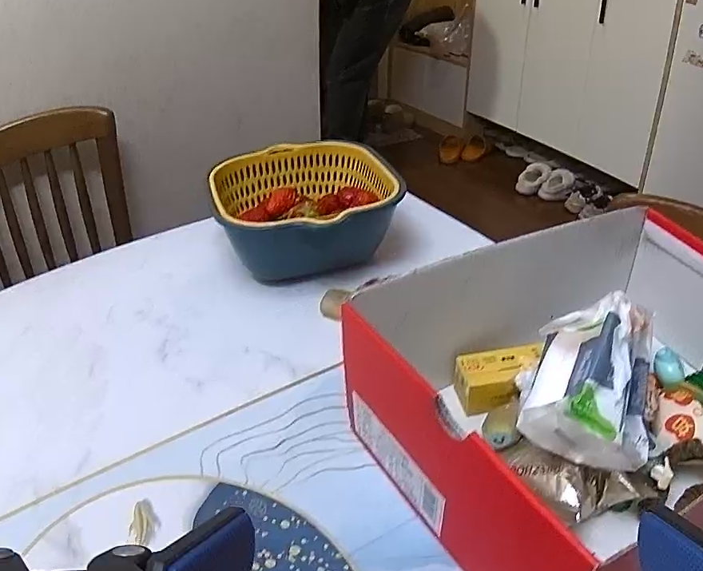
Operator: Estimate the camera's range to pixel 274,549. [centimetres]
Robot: 33.4
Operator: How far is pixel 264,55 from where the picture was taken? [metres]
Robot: 1.318
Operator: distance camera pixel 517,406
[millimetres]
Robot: 369
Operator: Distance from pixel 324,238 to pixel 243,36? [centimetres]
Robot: 93.8
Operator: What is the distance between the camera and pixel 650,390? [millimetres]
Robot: 351
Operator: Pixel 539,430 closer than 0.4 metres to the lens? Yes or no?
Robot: Yes.
